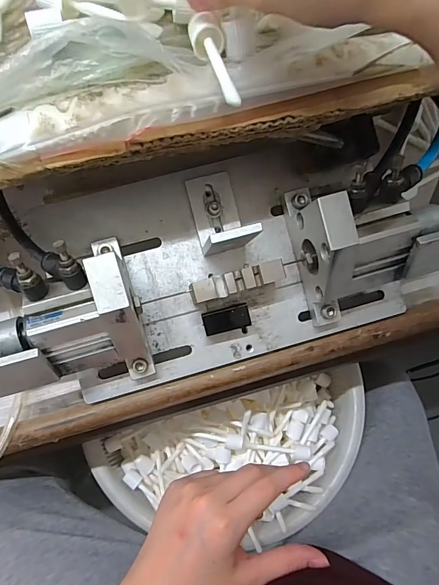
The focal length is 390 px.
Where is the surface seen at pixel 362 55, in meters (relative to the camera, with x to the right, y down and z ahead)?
(0.082, -0.136, 0.241)

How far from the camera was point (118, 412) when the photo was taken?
0.306 meters

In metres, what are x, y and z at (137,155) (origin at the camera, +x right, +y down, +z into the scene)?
(-0.049, -0.080, 0.235)

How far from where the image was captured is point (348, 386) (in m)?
0.504

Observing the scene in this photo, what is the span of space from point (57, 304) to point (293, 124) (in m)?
0.185

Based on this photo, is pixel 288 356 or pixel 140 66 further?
pixel 288 356

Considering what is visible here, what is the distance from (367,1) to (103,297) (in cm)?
19.0

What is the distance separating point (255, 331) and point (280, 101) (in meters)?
0.165

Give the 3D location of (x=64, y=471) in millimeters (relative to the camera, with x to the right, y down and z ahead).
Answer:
(-237, 274, 555)

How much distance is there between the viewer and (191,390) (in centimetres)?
31.4

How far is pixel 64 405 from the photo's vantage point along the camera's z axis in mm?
313

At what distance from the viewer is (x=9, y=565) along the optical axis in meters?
0.311

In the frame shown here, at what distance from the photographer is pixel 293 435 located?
0.482m

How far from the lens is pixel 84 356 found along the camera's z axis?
0.263 m

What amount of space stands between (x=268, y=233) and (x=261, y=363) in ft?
0.353

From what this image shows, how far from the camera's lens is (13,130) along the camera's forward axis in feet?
0.715

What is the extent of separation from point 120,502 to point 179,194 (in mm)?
360

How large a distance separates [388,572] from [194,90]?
455 millimetres

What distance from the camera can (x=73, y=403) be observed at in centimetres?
31.4

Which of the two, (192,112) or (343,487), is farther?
(343,487)

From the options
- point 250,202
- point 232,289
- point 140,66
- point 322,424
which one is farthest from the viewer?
point 322,424

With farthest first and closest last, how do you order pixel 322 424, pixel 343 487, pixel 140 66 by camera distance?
pixel 322 424 > pixel 343 487 > pixel 140 66

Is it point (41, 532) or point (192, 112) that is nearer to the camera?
point (192, 112)
